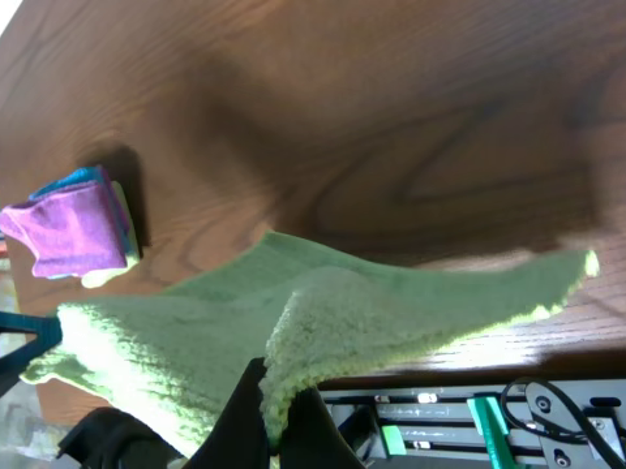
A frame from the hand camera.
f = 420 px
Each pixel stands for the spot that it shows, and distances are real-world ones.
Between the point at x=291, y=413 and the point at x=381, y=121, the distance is 0.343 meters.
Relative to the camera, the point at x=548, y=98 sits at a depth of 0.312 meters.
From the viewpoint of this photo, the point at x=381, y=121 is 0.380 meters away.
